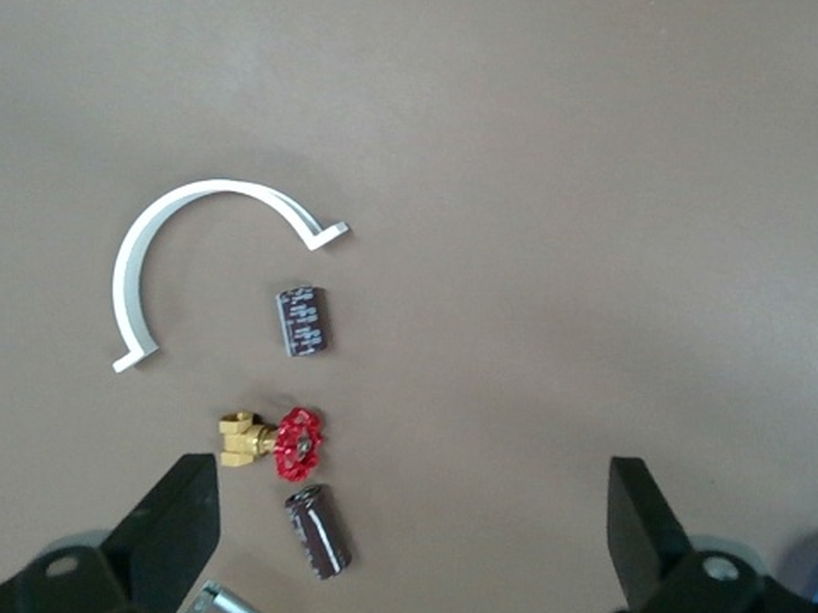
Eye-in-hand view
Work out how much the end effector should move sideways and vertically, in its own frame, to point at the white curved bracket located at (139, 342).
22.3 cm to the left; 4.0 cm down
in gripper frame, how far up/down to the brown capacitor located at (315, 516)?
16.8 cm down
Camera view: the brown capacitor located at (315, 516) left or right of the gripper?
Left
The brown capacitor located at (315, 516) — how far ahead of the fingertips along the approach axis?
31.0 cm
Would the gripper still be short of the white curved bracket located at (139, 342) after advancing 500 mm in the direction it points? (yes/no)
No
